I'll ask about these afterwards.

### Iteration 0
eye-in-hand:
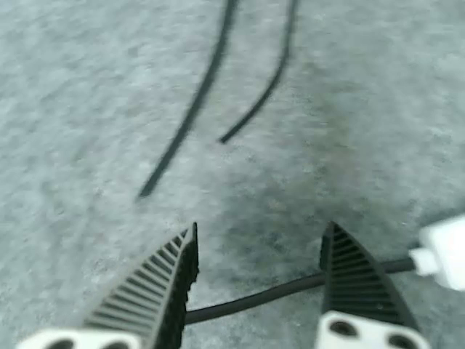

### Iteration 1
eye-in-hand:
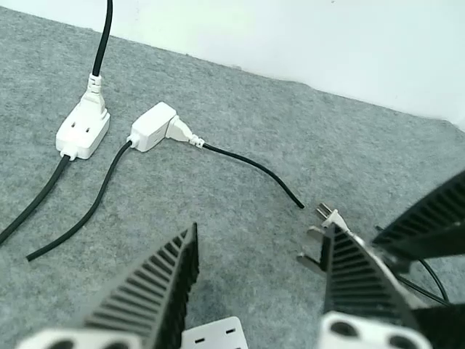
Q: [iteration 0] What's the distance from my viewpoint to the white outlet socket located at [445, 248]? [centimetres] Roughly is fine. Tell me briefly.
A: Around 13 centimetres.
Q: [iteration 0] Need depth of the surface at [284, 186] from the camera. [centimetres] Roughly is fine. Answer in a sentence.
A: It's about 15 centimetres away.
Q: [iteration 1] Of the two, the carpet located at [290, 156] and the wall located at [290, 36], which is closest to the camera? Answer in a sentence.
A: The closer one is the carpet.
